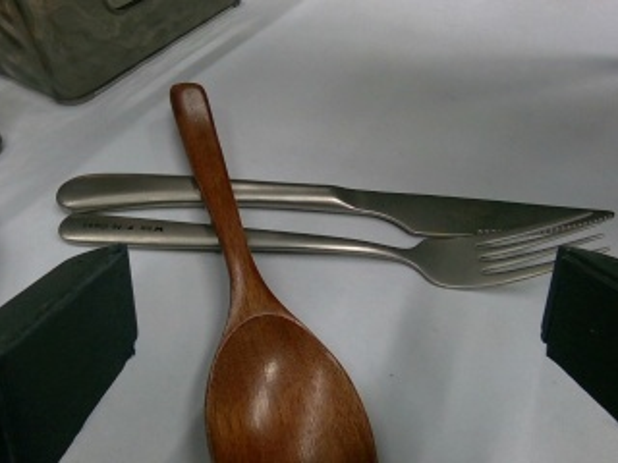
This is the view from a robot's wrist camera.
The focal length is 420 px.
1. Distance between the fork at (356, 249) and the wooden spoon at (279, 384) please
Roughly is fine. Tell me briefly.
About 6cm apart.
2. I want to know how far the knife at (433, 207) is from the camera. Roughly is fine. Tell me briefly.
18cm from the camera.
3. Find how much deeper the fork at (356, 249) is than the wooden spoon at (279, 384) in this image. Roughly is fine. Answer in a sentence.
The fork at (356, 249) sits 4cm further back.
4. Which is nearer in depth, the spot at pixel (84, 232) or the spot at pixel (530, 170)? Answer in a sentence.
Pretty sure it's the spot at pixel (84, 232).
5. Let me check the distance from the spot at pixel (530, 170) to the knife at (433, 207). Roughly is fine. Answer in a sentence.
It's about 6cm.
